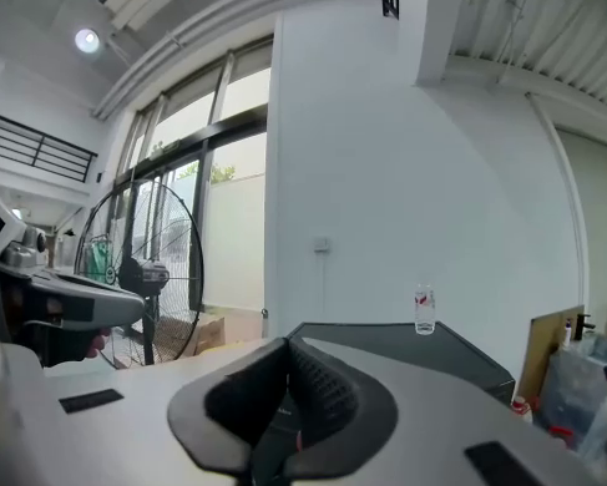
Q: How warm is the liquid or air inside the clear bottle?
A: The photo can't show the temperature of what's inside the bottle.
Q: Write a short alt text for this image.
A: A wrist-camera view past a gripper's dark jaws shows a bright room with a clear bottle, a large fan and tall windows.
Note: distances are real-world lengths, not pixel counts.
Q: I want to know how far the spot at [421, 166] is from the spot at [363, 198]. Tell me briefly.
A: Best guess: 448 millimeters.
Q: Taking depth into account, what's the distance between the spot at [388, 79] and the spot at [298, 180]? Tell me briefly.
A: approx 1163 millimeters
Q: If I drew a straight line from the spot at [256, 76] to the machine at [409, 339], how long would it be? Tell me briefly.
A: Straight line: 3063 millimeters.
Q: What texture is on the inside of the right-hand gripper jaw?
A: A raised, grid-like texture
Q: For my depth test, please say which of the machine at [409, 339] and the spot at [318, 148] is the farther object. Tell me briefly.
A: Probably the spot at [318, 148].
